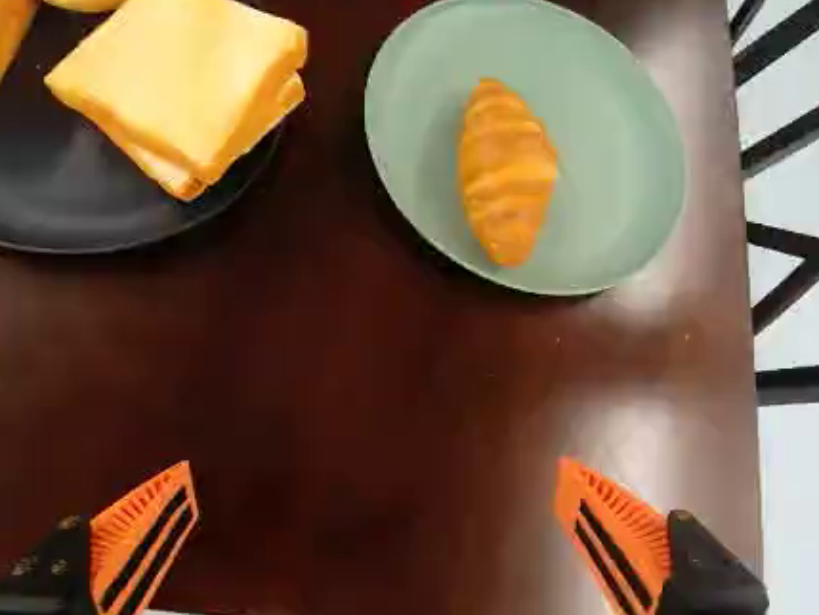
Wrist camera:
Question: If a slot were cut just big enough for the green plate at x=617, y=197 to pass through lying flat, could the croissant also pass through it?
Answer: yes

Question: Tallying items from right to left across the image, does the croissant get tallied before the yellow-topped sandwich?
Answer: yes

Question: Which way do you tap the croissant, left or right in this view, to open the gap between it and the yellow-topped sandwich?
Answer: right

Question: Would the horizontal pixel coordinate of the centre be smaller than that of the black plate at x=23, y=178?
Answer: no

Question: In photo terms, if a rope tied to the green plate at x=617, y=197 is pulled rightwards, does the green plate at x=617, y=197 move toward the centre or away from the centre?
Answer: away from the centre

